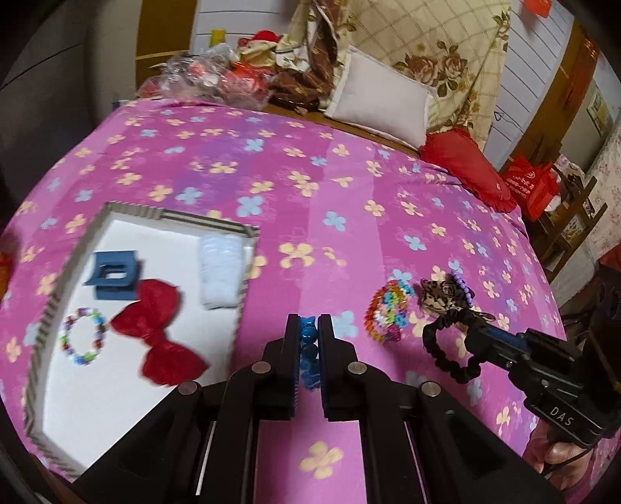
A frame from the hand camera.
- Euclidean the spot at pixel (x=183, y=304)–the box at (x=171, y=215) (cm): 11
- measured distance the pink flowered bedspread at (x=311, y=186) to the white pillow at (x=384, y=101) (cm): 64
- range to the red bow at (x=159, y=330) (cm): 19
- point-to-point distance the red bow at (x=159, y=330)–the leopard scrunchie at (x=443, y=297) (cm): 34
